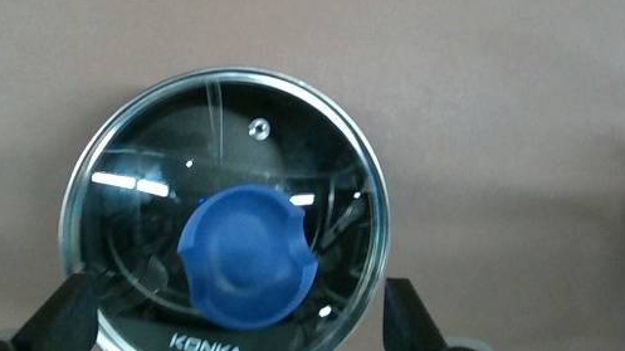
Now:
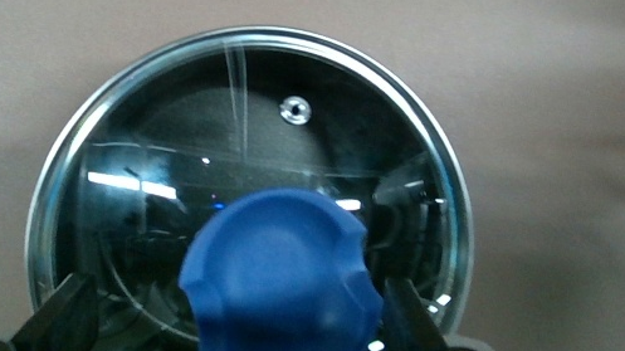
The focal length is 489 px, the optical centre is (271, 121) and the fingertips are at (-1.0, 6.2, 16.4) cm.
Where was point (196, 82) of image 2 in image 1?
[182, 103]
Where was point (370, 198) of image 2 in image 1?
[315, 194]
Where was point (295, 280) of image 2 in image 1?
[257, 249]
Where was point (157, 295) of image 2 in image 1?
[154, 266]
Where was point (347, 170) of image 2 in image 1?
[297, 172]
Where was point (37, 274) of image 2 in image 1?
[68, 250]
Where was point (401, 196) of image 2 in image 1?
[337, 194]
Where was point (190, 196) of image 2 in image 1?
[180, 191]
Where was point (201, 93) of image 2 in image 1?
[186, 111]
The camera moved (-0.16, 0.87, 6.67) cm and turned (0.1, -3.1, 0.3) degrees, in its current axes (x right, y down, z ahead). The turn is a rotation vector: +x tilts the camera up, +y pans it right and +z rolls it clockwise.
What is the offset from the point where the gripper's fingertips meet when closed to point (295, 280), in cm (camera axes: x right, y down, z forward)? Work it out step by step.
In image 1: (257, 249)
Lens distortion: small
Corrected for the turn = (257, 249) rotated by (-0.1, 3.1, -0.3) degrees = (284, 250)
Shift in y = 250 - 280 = -30 px
Pixels from centre = 250 - 121 = 129 px
Depth = (focal length × move down - pixels from centre × move ahead) / shift = (489 × 0.87 - 129 × 6.67) / (-30) = (425.43 - 860.43) / (-30) = -435 / (-30) = 14.5 cm
Right of the camera = (x - centre x) × depth / focal length = (295 - 271) × 14.5 / 489 = 0.7 cm
Down from the camera = (y - centre y) × depth / focal length = (280 - 121) × 14.5 / 489 = 4.7 cm
From the fingertips = (right, down, depth) - fingertips = (0.7, 4.7, 14.5) - (-1.0, 6.2, 16.4) = (1.7, -1.5, -1.9) cm
Would closing now pinch that exact spot? maybe
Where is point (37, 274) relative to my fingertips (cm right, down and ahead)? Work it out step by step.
In image 1: (68, 250)
Lens distortion: small
Corrected for the turn = (68, 250) rotated by (-0.1, 3.1, -0.3) degrees = (99, 249)
Shift in x = 99 - 37 = 62 px
Pixels from centre = 99 - 271 = -172 px
Depth = (focal length × move right - pixels from centre × move ahead) / shift = (489 × (-0.16) - (-172) × 6.67) / 62 = (-78.24 - (-1147.24)) / 62 = 1069 / 62 = 17.2 cm
Right of the camera = (x - centre x) × depth / focal length = (37 - 271) × 17.2 / 489 = -8.2 cm
Down from the camera = (y - centre y) × depth / focal length = (274 - 121) × 17.2 / 489 = 5.4 cm
From the fingertips = (right, down, depth) - fingertips = (-8.2, 5.4, 17.2) - (-1.0, 6.2, 16.4) = (-7.2, -0.8, 0.8) cm
Would closing now pinch that exact spot? no
